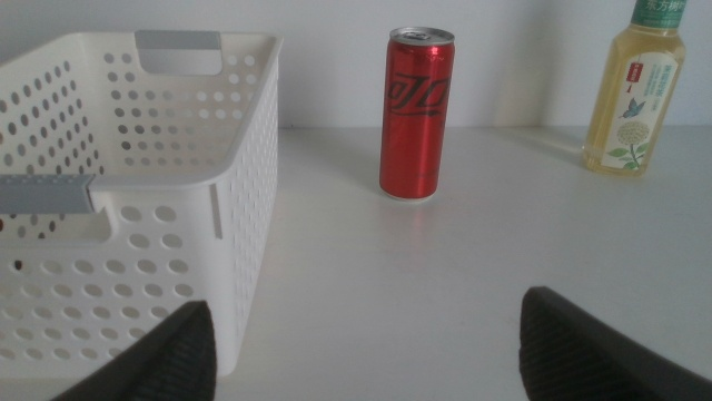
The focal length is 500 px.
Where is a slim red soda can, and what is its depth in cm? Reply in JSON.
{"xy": [417, 115], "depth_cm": 41.6}
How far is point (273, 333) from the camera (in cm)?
32.9
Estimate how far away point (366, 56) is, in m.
0.59
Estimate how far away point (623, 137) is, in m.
0.50
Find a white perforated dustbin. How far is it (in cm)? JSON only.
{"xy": [124, 201], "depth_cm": 21.8}
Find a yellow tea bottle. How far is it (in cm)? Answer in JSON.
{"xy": [640, 94], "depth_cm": 48.0}
